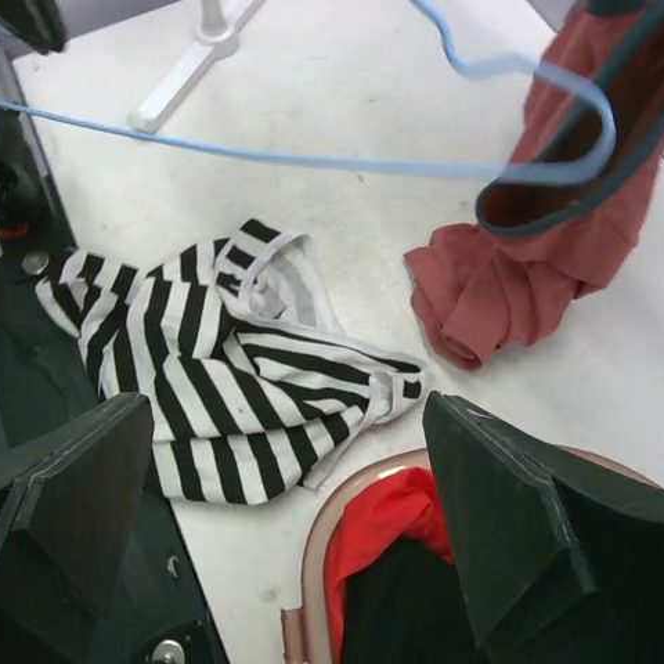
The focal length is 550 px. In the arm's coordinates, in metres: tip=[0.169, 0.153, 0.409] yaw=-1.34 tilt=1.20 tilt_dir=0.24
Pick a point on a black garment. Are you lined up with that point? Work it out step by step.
Black garment: at (404, 605)
Where the gripper would land if it went straight down: (291, 484)
Error right in the picture ~ 0.089 m
Error up in the picture ~ -0.095 m
Picture right, in the arm's axes = (cos(yaw), sin(yaw)) = (cos(-1.34), sin(-1.34)) = (0.229, -0.973)
Picture up, in the arm's axes = (-sin(yaw), cos(yaw)) = (0.973, 0.229)
Move = error right * picture right + error up * picture up = 0.089 * (0.229, -0.973) + (-0.095) * (0.973, 0.229) = (-0.072, -0.108) m
Target = tip + move = (0.169, 0.153) + (-0.072, -0.108) = (0.097, 0.045) m
Distance to move = sqrt((-0.072)**2 + (-0.108)**2) = 0.130 m
Lined up (within 0.02 m)? 0.130 >= 0.02, so no
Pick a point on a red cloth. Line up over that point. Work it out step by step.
Red cloth: at (394, 508)
Where the gripper would land if it went straight down: (291, 484)
Error right in the picture ~ 0.081 m
Error up in the picture ~ -0.023 m
Picture right, in the arm's axes = (cos(yaw), sin(yaw)) = (cos(-1.34), sin(-1.34)) = (0.229, -0.973)
Picture up, in the arm's axes = (-sin(yaw), cos(yaw)) = (0.973, 0.229)
Move = error right * picture right + error up * picture up = 0.081 * (0.229, -0.973) + (-0.023) * (0.973, 0.229) = (-0.004, -0.084) m
Target = tip + move = (0.169, 0.153) + (-0.004, -0.084) = (0.165, 0.069) m
Distance to move = sqrt((-0.004)**2 + (-0.084)**2) = 0.084 m
Lined up already (within 0.02 m)? 0.084 >= 0.02, so no
